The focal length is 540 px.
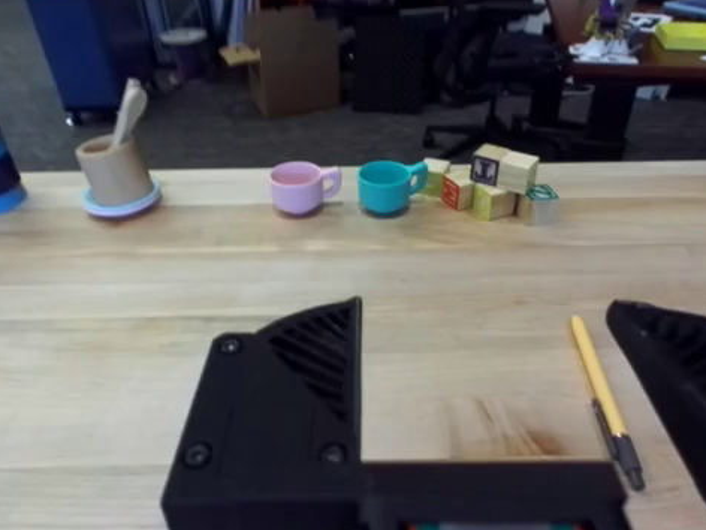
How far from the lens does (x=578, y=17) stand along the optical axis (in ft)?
5.228

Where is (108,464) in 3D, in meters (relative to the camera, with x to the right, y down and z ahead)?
(-0.151, 0.123, 0.339)

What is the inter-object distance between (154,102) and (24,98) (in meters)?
0.907

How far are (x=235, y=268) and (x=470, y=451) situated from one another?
27.0 centimetres

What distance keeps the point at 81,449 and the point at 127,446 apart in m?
0.029

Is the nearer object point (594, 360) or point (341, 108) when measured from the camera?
point (594, 360)

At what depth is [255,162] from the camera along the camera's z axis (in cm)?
275.1

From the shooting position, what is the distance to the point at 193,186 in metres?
0.638

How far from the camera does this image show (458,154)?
2608 millimetres

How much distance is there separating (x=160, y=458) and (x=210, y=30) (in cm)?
423.2

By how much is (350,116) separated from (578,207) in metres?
2.778

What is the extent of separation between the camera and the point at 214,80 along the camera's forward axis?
12.571ft

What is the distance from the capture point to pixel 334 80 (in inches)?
127.39

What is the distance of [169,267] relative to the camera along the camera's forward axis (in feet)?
1.667

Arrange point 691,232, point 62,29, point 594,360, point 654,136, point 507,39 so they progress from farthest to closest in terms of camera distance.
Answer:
point 62,29 → point 654,136 → point 507,39 → point 691,232 → point 594,360

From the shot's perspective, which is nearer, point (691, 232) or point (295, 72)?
point (691, 232)

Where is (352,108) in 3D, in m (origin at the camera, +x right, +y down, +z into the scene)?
(-0.003, -0.945, 3.303)

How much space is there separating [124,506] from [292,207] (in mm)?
324

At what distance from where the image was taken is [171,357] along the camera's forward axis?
0.413 m

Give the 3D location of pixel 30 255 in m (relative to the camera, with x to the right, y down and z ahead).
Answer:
(-0.310, -0.009, 0.531)

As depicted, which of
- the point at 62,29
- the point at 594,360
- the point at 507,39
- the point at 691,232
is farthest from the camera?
the point at 62,29

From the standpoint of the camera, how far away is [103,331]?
1.436ft

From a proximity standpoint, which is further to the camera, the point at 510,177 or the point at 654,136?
the point at 654,136
